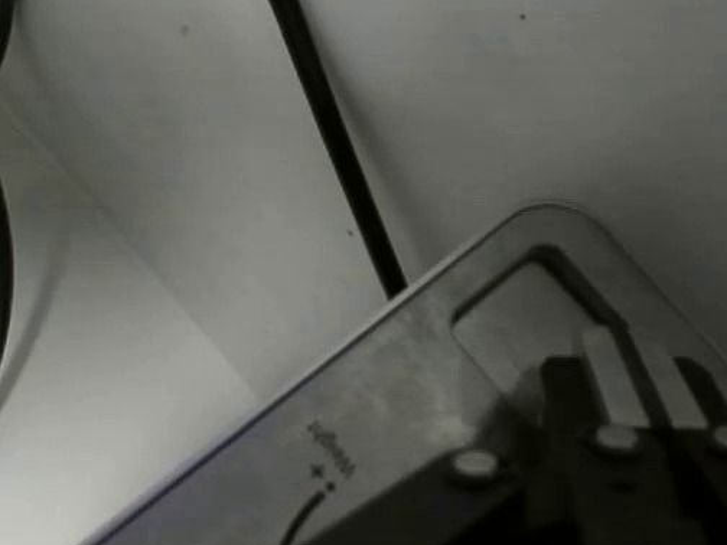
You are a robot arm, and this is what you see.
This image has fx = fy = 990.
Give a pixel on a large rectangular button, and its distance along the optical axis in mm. (512, 319), 171 millimetres
